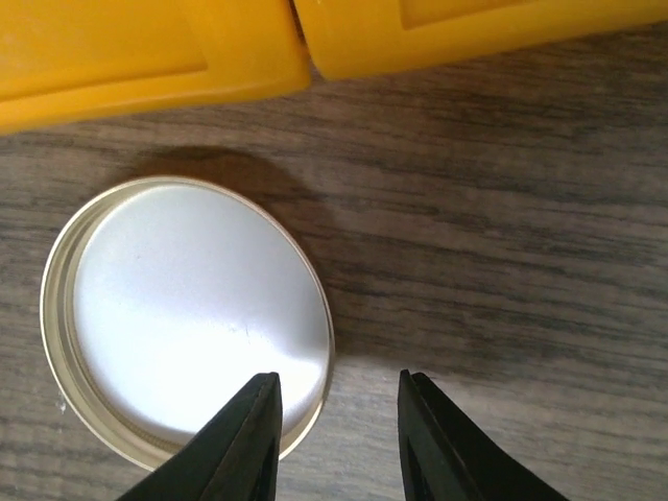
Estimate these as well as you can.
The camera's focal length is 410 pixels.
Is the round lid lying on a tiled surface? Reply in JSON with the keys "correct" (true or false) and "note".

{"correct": false, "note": "The round lid is lying on a surface with a wood-grain look, not on tiles."}

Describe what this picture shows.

A round metallic lid lies on a brown wood-grain surface near yellow-orange plastic objects, with two black gripper fingers reaching in from the bottom.

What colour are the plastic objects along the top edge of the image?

Yellow-orange

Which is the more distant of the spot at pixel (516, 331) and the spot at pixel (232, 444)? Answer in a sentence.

When the spot at pixel (516, 331) and the spot at pixel (232, 444) are compared by camera distance, the farther is the spot at pixel (516, 331).

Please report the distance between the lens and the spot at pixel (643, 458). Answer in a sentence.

The camera sees the spot at pixel (643, 458) at a depth of 4.1 in.

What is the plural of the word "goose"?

Geese

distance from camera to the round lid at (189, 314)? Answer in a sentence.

Measured from the camera, the round lid at (189, 314) is 4.6 in away.

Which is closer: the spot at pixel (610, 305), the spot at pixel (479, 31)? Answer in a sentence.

Comparing how far the spot at pixel (610, 305) and the spot at pixel (479, 31) are from the camera, the nearer is the spot at pixel (479, 31).

